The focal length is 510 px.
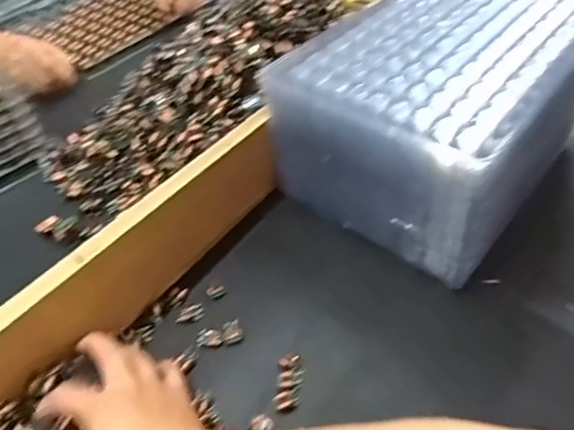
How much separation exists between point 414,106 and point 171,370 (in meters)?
0.31

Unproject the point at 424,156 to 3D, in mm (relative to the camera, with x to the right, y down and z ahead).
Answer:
(117, -49, 414)

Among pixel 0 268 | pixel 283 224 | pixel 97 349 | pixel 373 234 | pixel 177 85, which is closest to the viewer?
pixel 97 349

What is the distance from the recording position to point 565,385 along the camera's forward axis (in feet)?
1.50

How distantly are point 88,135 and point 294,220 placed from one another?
0.29 metres

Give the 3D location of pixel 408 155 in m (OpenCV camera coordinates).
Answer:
(0.106, -0.051, 0.427)

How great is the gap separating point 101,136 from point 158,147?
0.09 metres

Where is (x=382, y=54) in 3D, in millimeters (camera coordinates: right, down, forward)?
(100, -167, 514)

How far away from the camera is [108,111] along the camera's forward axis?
2.319 feet

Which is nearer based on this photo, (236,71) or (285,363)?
(285,363)

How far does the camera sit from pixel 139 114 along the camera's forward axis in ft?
2.17

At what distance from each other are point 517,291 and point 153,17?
0.79 meters

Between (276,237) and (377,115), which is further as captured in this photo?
(276,237)

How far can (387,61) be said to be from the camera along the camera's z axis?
0.50 m

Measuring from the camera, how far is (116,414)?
36.4cm

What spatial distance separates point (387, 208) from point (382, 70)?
139 mm

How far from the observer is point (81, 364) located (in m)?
0.44

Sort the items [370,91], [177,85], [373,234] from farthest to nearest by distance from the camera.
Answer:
[177,85] → [373,234] → [370,91]

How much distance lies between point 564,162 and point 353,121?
32.2cm

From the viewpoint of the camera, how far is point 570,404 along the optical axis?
452 mm

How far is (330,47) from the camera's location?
540 millimetres

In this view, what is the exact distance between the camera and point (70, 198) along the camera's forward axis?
2.074 ft

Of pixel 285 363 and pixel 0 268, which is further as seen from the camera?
pixel 0 268
